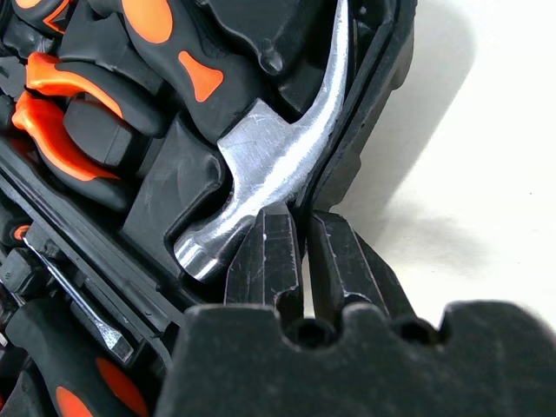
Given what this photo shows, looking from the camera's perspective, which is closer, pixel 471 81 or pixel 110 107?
pixel 471 81

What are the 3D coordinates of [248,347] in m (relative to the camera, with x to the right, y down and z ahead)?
(-0.004, 0.022, 0.053)

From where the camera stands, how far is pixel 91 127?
154 millimetres

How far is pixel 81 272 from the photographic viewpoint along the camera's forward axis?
15.1 cm

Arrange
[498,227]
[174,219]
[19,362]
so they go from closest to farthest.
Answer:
1. [498,227]
2. [174,219]
3. [19,362]

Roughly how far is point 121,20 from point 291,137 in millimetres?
102

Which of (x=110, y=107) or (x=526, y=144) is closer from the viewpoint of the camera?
(x=526, y=144)

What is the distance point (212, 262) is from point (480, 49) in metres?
0.113

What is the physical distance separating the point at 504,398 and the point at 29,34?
24.2 cm

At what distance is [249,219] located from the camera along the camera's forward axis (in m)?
0.111

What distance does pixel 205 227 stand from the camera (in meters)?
0.117

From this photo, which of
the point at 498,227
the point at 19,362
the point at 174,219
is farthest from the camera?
the point at 19,362

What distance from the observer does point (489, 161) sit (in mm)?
109

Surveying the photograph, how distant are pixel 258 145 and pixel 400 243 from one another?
0.057 m

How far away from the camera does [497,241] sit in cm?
10.5

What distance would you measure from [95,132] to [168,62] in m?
0.052

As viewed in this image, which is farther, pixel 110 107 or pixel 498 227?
pixel 110 107

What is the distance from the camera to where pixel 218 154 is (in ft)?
0.392

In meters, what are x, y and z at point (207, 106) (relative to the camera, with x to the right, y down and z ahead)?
(-0.023, -0.035, 0.120)

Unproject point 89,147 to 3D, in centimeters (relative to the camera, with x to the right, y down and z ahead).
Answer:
(-8.3, -2.6, 15.3)

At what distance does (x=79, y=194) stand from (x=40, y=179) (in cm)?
2.2

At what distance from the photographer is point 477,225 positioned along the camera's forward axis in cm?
10.8

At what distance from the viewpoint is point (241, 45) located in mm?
119
